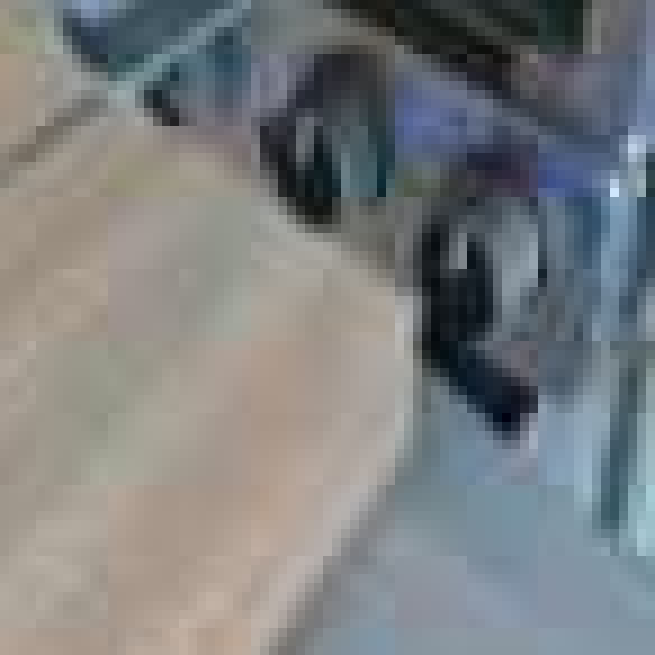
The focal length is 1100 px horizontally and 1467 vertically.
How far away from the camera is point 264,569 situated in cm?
67.9

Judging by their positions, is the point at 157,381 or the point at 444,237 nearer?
the point at 444,237

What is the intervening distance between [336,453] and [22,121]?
0.34 meters

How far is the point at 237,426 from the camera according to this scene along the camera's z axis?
60.5cm

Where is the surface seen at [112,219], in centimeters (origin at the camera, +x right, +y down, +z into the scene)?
(-9.3, -3.5, 47.3)

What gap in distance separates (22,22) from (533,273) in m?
0.20

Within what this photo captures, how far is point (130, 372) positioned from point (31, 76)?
13.5 cm

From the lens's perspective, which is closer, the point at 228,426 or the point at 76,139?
the point at 76,139

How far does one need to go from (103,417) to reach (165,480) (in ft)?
0.22

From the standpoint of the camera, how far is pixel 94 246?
0.47 m

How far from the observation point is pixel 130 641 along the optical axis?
1.903 feet

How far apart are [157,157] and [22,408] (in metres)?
0.10

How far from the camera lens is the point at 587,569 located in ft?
2.78

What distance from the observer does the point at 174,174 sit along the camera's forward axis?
1.635 feet

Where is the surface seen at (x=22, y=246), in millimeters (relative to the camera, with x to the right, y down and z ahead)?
(-121, -24, 434)

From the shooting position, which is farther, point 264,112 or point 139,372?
point 139,372

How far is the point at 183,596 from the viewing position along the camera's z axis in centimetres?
61.1

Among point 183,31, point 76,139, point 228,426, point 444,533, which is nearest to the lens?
point 183,31

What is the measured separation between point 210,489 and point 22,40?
9.88 inches

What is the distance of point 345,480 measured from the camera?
2.406 feet

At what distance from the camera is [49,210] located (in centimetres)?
44.1

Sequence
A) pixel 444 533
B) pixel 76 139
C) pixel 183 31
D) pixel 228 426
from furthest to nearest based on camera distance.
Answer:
pixel 444 533, pixel 228 426, pixel 76 139, pixel 183 31

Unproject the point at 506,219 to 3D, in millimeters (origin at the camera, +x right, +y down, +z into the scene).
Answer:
(54, -24, 337)
